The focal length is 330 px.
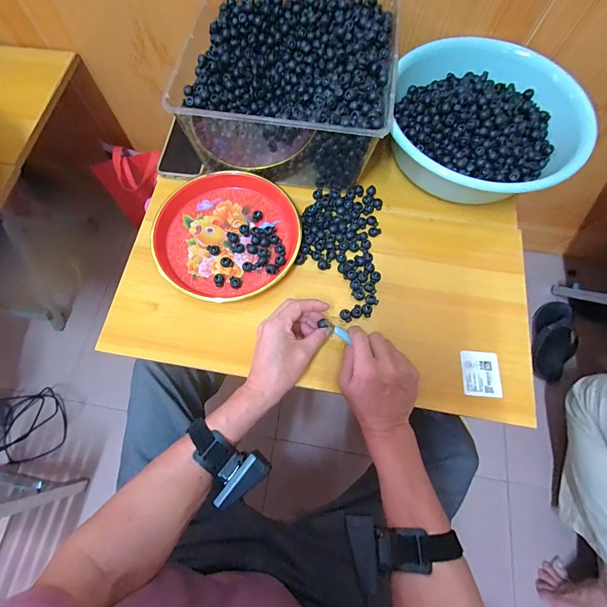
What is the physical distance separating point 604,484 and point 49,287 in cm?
136.0

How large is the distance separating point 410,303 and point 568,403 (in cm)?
54.2

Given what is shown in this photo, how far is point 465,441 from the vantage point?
0.557m

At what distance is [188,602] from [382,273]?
43.7cm

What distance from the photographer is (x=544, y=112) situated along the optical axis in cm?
52.7

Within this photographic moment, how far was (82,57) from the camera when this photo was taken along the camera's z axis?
61.2 centimetres

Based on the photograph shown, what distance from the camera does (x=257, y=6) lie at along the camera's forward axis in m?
0.491

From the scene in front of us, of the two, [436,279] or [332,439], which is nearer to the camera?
[436,279]

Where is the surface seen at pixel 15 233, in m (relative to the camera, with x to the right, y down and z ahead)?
(-0.713, -0.174, 0.775)

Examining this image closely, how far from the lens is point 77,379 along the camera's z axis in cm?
85.1

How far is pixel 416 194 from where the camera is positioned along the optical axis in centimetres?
54.4

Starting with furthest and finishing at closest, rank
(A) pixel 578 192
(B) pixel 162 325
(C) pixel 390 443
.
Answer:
(A) pixel 578 192 → (B) pixel 162 325 → (C) pixel 390 443

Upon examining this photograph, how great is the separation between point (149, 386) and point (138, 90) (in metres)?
0.616

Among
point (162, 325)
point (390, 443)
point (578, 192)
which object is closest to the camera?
point (390, 443)

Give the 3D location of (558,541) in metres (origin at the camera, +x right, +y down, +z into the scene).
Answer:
(0.572, 0.535, 0.793)

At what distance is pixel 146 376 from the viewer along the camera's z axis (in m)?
0.559

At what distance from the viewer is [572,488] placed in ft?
2.500

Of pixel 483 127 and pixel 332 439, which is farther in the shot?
pixel 332 439

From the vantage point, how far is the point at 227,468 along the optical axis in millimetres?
368

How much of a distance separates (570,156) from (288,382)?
1.600 ft

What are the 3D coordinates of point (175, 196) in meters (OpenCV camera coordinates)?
(-0.199, -0.165, 0.498)

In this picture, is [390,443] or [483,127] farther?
[483,127]

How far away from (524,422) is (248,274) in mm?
414
